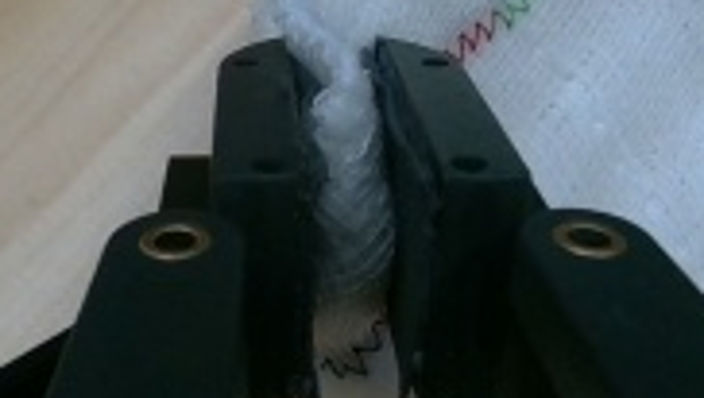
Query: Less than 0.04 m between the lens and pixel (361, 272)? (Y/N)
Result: N
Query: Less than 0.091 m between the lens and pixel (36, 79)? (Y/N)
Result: N
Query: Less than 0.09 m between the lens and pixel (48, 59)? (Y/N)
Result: N
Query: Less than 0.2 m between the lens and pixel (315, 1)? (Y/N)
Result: Y
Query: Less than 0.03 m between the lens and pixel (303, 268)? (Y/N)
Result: N
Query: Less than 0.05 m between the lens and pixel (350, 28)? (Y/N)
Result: N
